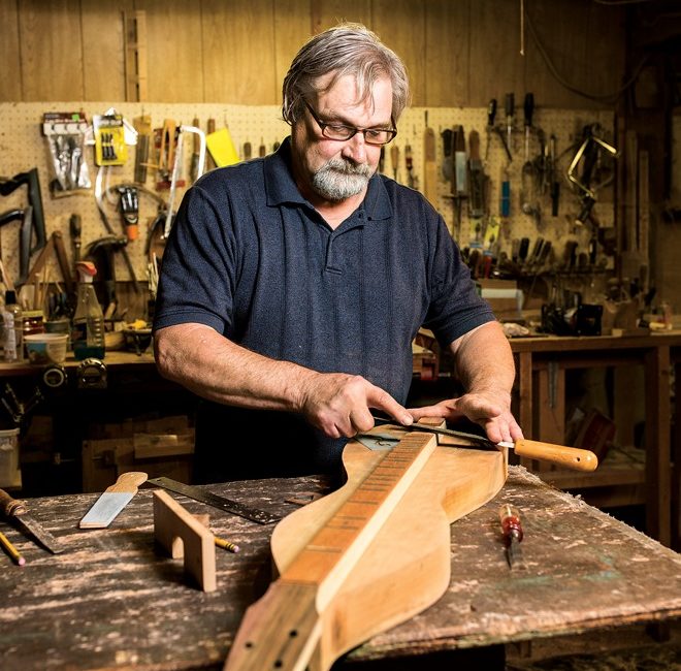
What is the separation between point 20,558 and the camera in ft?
4.14

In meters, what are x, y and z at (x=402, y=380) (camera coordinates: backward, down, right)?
(-2.10, 0.11, 0.16)

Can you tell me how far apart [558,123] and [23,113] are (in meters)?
2.68

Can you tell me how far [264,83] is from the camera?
408cm

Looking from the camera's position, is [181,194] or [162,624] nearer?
[162,624]

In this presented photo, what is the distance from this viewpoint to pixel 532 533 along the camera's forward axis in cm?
135

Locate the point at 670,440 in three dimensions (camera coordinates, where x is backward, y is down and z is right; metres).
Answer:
(-3.93, 0.50, 1.56)

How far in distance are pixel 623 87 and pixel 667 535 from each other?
7.79ft

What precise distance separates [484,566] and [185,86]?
3.33 metres

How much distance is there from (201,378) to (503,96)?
3165 millimetres

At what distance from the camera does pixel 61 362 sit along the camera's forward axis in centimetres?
321

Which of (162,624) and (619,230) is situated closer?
(162,624)

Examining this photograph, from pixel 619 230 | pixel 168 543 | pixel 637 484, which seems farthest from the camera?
pixel 619 230

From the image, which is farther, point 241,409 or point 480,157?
point 480,157

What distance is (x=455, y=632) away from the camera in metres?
1.03

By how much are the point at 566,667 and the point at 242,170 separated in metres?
1.90

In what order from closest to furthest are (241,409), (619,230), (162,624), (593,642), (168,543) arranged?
(162,624), (168,543), (241,409), (593,642), (619,230)

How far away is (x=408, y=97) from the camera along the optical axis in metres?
2.03

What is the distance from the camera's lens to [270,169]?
202 centimetres

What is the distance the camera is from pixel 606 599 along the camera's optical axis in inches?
43.7

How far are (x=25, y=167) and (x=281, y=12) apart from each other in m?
1.44

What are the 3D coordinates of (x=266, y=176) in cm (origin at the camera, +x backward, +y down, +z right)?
(-202, -39, -18)

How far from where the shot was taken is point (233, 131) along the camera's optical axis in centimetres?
402
